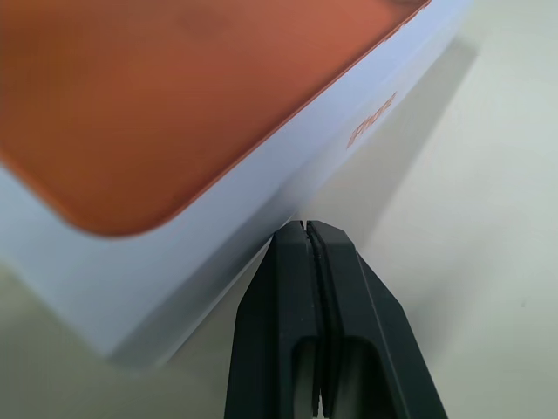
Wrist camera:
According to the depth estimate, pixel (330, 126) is 3.1 inches from the camera.
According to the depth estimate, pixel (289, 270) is 2.6 inches from the camera.
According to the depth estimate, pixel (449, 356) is 4.0 inches from the camera.
